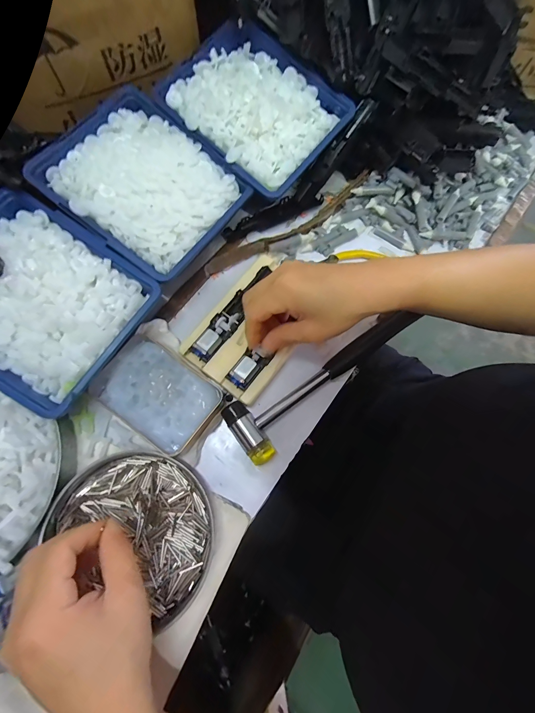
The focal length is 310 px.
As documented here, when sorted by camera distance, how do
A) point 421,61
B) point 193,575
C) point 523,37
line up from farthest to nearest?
1. point 523,37
2. point 421,61
3. point 193,575

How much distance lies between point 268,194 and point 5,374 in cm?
28.4

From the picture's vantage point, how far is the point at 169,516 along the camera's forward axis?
0.874 feet

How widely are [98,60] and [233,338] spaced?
29.3 cm

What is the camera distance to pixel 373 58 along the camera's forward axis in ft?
1.030

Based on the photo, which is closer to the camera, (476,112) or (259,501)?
(259,501)

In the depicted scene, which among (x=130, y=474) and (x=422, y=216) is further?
(x=422, y=216)

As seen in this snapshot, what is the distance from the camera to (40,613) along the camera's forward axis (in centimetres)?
17.0

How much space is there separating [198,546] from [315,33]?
19.18 inches

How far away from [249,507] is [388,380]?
239mm

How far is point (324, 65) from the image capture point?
31.4 centimetres

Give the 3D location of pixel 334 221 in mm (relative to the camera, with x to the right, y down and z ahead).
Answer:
(79, -159, 365)

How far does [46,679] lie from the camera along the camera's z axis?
0.540 ft

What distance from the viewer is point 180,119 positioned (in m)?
0.308

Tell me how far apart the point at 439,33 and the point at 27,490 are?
566mm

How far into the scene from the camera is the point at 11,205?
0.271 meters

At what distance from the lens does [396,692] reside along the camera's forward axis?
0.894 feet

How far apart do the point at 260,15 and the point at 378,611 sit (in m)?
0.619

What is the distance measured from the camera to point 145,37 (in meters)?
0.299

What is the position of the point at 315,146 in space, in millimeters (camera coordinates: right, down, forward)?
(49, -215, 317)

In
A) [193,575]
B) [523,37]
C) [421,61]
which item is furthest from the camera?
[523,37]

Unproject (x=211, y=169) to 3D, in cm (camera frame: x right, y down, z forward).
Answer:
(-5.6, -18.8, 31.2)

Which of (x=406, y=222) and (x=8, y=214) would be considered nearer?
(x=8, y=214)
